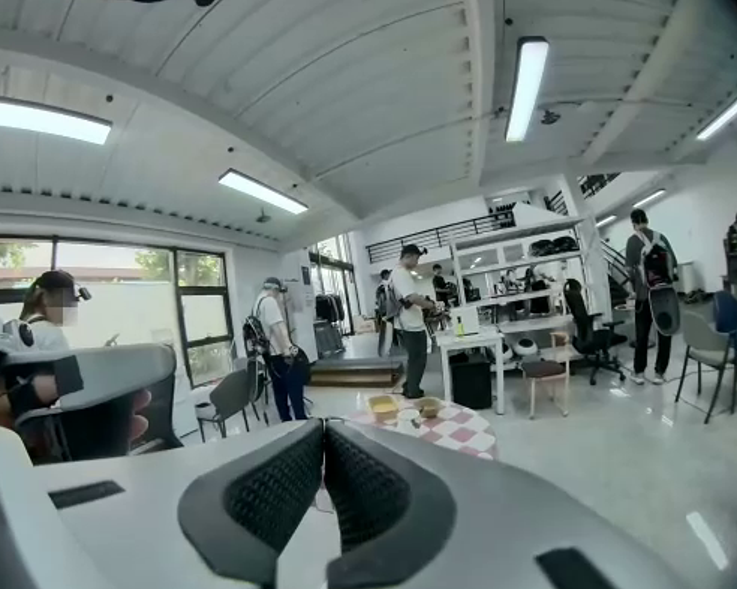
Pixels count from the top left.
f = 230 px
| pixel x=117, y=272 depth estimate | 1.88 metres. |
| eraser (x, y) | No eraser visible. |
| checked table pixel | x=465, y=433 |
